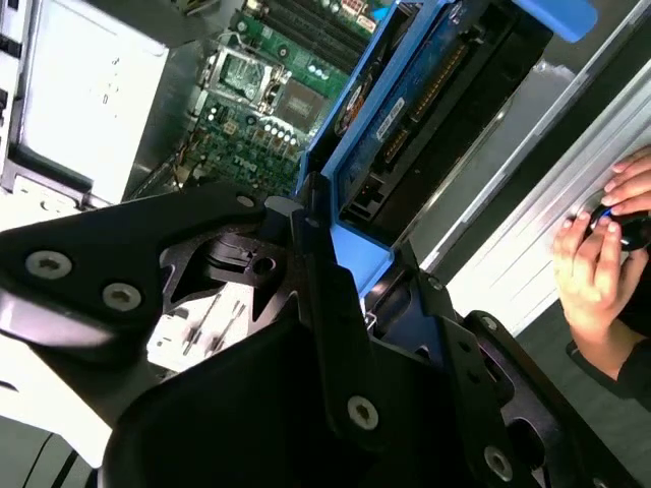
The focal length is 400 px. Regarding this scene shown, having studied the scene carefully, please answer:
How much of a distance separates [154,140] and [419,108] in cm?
26.1

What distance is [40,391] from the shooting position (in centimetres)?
6.5

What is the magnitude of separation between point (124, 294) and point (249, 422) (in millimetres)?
30

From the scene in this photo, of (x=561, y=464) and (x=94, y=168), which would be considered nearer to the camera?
(x=561, y=464)

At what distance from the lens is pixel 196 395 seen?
63 mm

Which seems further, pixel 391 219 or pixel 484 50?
pixel 391 219

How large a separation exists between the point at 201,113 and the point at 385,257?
34.3cm

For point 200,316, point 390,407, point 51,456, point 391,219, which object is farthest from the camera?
point 51,456

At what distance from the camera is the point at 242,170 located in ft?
1.458

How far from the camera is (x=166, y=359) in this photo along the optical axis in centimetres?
63.3

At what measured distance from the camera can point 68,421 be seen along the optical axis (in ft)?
0.213

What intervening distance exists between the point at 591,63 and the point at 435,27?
0.182 metres

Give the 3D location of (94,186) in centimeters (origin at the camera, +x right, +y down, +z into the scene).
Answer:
(-17.5, -4.2, 30.4)

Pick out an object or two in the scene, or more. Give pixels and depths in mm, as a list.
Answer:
- disk [407,107]: 124 mm

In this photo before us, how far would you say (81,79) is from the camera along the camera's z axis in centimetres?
26.4

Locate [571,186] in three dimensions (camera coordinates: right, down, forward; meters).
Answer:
(0.290, -0.065, 0.469)

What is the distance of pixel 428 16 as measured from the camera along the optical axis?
12.8cm

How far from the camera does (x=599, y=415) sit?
185.8cm
